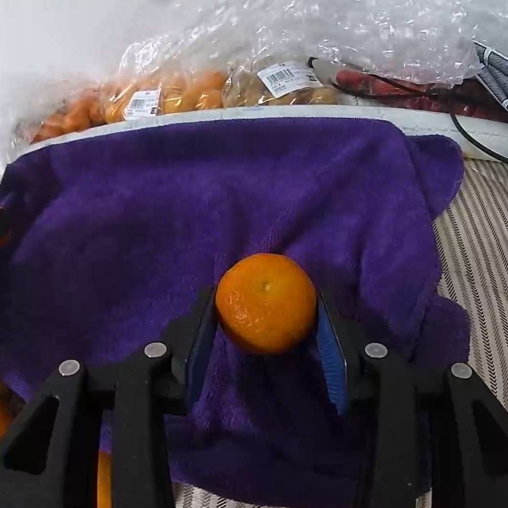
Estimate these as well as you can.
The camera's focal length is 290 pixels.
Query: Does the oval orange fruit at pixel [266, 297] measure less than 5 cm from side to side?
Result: yep
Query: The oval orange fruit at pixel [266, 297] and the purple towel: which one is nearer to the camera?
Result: the oval orange fruit
